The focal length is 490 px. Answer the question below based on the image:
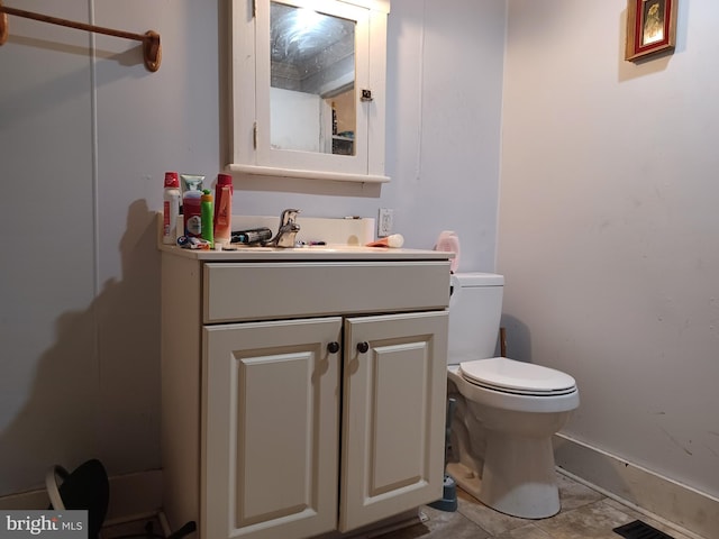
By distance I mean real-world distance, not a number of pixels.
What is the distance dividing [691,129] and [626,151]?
208mm

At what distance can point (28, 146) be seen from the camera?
4.28 ft

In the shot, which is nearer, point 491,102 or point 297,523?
point 297,523

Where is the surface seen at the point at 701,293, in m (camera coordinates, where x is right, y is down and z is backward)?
(1.04, 0.07, -1.49)

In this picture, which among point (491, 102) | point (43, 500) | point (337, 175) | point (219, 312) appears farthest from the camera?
point (491, 102)

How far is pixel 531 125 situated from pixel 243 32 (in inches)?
47.1

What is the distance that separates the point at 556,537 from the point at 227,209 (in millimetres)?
1367

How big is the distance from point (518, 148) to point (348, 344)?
4.23 feet

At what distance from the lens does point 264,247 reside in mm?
1406

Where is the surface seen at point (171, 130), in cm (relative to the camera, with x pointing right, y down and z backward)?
(-57, -42, -148)

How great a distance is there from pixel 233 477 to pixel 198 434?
132mm

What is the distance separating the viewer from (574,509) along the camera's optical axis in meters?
1.62

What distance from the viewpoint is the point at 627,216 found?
5.53 ft

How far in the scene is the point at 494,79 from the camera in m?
2.11

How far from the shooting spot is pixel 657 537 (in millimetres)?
1459

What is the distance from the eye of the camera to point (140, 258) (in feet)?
4.80

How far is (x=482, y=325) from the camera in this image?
190cm

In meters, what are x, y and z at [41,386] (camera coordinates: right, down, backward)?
(-0.89, 0.33, -1.36)

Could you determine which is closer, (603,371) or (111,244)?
(111,244)

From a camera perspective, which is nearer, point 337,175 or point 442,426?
point 442,426

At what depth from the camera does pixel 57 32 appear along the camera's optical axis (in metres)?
1.32

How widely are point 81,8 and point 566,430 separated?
2.14 metres

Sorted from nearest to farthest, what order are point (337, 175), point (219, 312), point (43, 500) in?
point (219, 312)
point (43, 500)
point (337, 175)
